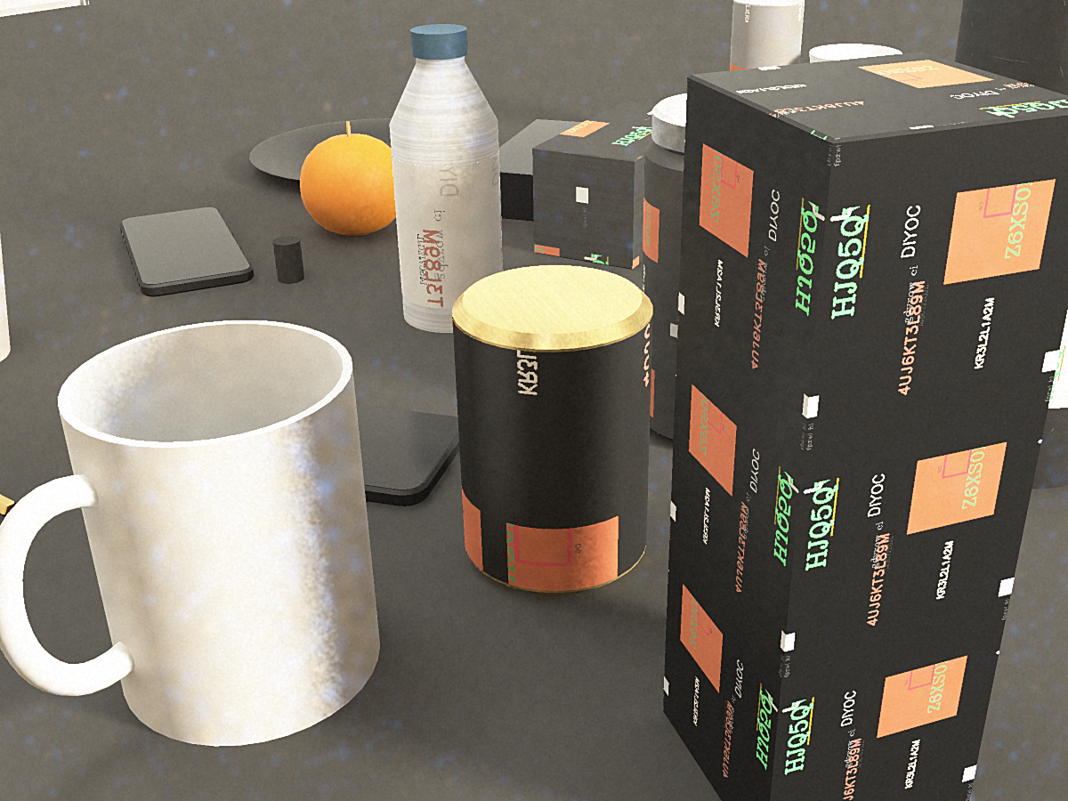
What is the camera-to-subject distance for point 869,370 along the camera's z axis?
27.6cm

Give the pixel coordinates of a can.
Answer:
(554, 425)

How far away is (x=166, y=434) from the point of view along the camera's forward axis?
1.395 ft

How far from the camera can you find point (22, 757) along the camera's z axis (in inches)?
15.26

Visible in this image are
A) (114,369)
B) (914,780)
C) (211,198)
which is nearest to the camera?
(914,780)

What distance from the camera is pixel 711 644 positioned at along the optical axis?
0.351 meters

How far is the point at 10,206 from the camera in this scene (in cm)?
90.9

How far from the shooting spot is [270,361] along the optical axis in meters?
0.423

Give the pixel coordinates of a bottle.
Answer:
[444,179]

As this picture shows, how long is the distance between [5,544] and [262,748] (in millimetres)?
107

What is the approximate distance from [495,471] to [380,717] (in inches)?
3.79

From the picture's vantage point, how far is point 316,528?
0.371 meters

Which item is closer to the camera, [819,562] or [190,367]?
[819,562]

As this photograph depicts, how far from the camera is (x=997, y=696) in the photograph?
404mm

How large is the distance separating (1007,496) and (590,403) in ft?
0.501

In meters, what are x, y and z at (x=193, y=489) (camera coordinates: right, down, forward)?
(-0.099, 0.026, 0.346)

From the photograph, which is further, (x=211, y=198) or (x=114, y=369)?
(x=211, y=198)

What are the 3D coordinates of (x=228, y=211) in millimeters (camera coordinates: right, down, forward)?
(-228, -141, 889)

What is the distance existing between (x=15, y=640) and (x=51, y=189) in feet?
2.237
